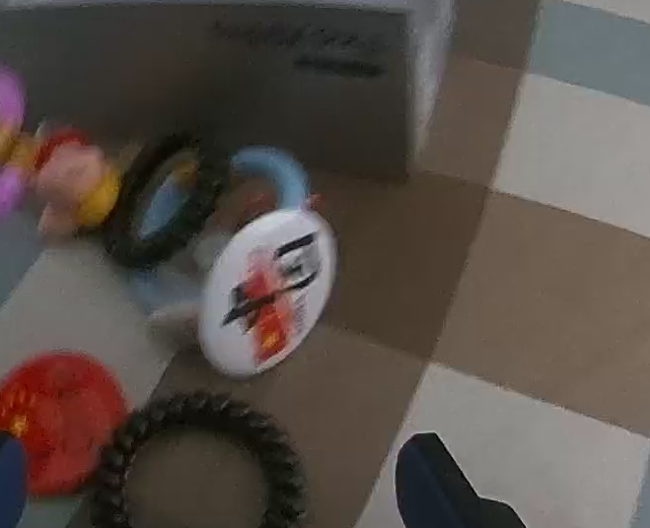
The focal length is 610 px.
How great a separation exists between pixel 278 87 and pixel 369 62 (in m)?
0.030

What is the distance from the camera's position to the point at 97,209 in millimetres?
171

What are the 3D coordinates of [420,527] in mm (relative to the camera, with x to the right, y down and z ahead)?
(18, 45, 97)

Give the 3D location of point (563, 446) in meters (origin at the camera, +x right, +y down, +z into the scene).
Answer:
(0.059, 0.043, 0.135)

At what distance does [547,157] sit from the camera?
0.187m

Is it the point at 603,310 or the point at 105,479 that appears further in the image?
the point at 603,310

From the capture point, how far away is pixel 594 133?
0.192m

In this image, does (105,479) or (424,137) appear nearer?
(105,479)

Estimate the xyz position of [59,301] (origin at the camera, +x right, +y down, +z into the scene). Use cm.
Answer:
(-8.0, 1.1, 17.1)

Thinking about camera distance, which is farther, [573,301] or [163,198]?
[163,198]

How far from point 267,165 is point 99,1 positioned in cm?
7.0

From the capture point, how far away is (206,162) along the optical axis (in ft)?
0.530

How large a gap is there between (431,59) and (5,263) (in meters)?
0.155

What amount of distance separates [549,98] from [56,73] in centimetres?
17.3

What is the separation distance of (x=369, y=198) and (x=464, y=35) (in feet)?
0.307

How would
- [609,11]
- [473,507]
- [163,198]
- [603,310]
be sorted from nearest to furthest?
[473,507]
[603,310]
[163,198]
[609,11]

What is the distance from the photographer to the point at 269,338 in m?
0.144

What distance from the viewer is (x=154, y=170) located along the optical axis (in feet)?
0.614

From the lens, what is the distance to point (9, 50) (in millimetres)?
183

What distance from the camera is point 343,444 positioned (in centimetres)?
14.1

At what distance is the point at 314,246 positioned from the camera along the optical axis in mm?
145

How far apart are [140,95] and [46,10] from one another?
4.2 centimetres

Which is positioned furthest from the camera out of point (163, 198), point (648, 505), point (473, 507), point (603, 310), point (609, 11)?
point (609, 11)
